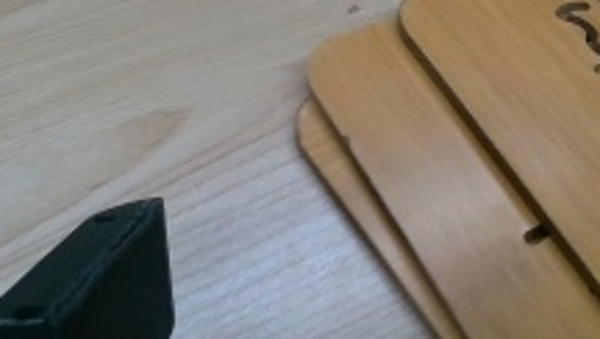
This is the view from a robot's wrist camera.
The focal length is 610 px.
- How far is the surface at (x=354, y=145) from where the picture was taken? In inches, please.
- 5.3 in from the camera.
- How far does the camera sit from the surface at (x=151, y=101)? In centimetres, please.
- 15.0 cm.
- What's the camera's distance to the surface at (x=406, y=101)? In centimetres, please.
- Maybe 14.1 cm.
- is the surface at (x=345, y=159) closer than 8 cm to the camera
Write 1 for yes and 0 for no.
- 0
